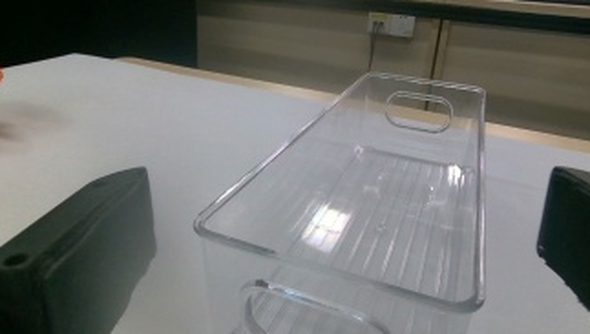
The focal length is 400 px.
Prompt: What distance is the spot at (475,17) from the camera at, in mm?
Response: 1307

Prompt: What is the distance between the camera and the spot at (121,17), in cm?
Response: 150.6

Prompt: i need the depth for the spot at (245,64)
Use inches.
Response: 69.9

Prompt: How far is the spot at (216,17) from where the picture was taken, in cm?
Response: 173.4

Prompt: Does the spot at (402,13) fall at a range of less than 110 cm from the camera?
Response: no

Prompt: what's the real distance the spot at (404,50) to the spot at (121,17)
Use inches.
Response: 42.5

